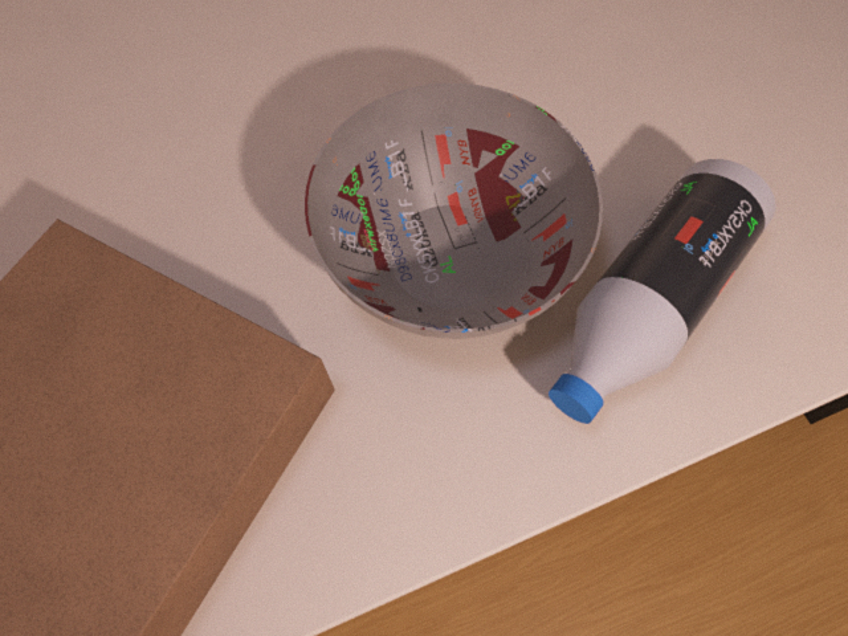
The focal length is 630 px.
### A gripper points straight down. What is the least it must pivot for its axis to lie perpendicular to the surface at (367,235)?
46°.

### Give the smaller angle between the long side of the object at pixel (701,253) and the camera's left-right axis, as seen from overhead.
51°.

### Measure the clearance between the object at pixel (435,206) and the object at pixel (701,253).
0.7 inches.

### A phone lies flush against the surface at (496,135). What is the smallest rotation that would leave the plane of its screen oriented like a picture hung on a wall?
30°.

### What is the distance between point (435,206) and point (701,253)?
7.2 inches.

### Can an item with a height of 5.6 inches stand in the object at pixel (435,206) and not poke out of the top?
No.

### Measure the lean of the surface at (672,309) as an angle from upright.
65°.

